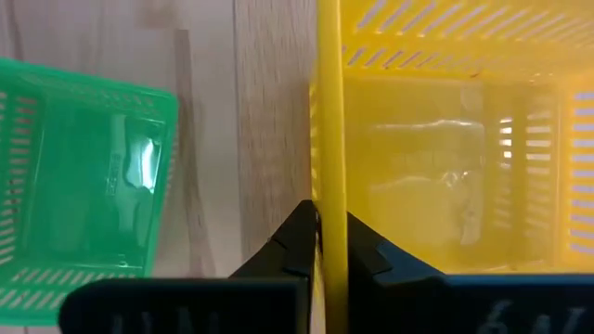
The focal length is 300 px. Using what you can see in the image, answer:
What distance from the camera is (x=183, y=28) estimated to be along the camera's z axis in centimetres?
24.4

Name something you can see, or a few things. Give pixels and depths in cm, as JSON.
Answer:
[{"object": "yellow basket", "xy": [445, 139], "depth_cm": 25.7}]

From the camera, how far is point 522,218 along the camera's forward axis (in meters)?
0.271

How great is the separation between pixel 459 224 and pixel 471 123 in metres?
0.089

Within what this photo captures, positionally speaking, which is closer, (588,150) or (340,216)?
(340,216)

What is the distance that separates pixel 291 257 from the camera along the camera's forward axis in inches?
2.57

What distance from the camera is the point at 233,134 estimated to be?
25.7cm

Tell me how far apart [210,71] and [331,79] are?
200 mm

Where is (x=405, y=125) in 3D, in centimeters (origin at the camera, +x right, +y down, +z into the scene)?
(9.0, -3.4, 25.0)

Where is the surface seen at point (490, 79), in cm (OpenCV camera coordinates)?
(16.8, -7.6, 25.8)

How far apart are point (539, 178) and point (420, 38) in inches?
7.49

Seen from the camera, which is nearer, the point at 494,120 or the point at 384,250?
the point at 384,250

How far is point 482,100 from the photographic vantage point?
0.849 feet

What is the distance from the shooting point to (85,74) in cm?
22.8

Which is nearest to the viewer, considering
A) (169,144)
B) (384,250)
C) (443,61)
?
(384,250)

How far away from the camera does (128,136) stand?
238 mm

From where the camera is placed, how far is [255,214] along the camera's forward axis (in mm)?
265

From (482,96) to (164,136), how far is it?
271 millimetres
